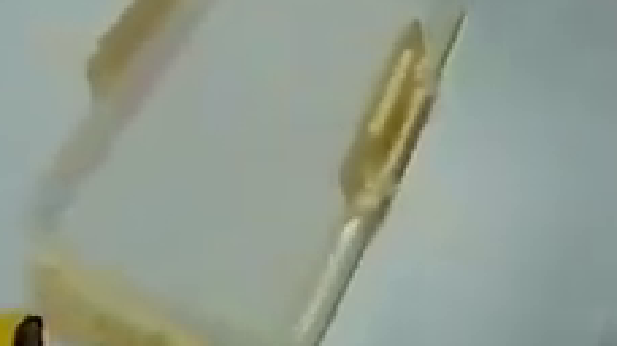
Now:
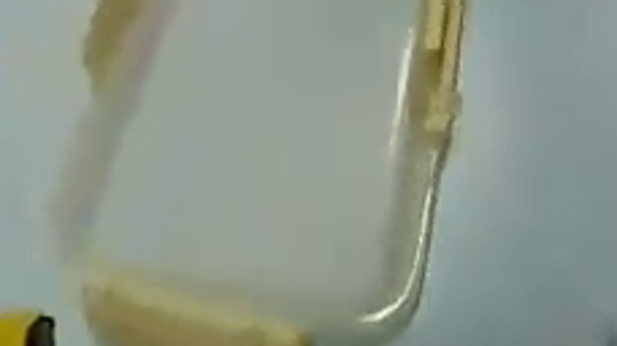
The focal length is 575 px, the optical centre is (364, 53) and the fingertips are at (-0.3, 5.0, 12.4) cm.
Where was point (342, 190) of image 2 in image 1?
[276, 237]
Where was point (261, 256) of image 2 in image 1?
[193, 276]
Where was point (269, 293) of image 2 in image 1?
[195, 311]
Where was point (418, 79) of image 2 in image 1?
[356, 159]
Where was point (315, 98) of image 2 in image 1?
[275, 153]
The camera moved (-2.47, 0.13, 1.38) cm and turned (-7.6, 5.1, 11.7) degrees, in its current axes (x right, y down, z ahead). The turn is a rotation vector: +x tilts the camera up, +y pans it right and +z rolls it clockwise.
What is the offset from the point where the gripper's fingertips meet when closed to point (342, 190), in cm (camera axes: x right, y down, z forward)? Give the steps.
In image 1: (276, 237)
Lens distortion: small
Corrected for the turn = (276, 237) rotated by (7.6, -5.1, -11.7) degrees = (258, 177)
Disparity in x = 258 - 342 = -84 px
Pixels from centre = 258 - 364 = -106 px
Depth = (focal length · move right - pixels from centre · move ahead) / disparity = (575 · (-2.47) - (-106) · 1.38) / (-84) = (-1420.25 - (-146.28)) / (-84) = -1273.97 / (-84) = 15.2 cm
Right of the camera = (x - centre x) · depth / focal length = (342 - 364) · 15.2 / 575 = -0.6 cm
Down from the camera = (y - centre y) · depth / focal length = (190 - 53) · 15.2 / 575 = 3.6 cm
From the fingertips = (right, down, depth) - fingertips = (-0.6, 3.6, 15.2) - (-0.3, 5.0, 12.4) = (-0.3, -1.4, 2.8) cm
Between the fingers? no
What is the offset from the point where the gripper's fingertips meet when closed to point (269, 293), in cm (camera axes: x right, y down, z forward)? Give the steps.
In image 1: (195, 311)
Lens distortion: too large to triangulate
Depth ≈ 13.9 cm
Right of the camera ≈ -2.5 cm
Down from the camera ≈ 6.2 cm
From the fingertips = (right, down, depth) - fingertips = (-2.5, 6.2, 13.9) - (-0.3, 5.0, 12.4) = (-2.2, 1.2, 1.5) cm
Between the fingers? maybe
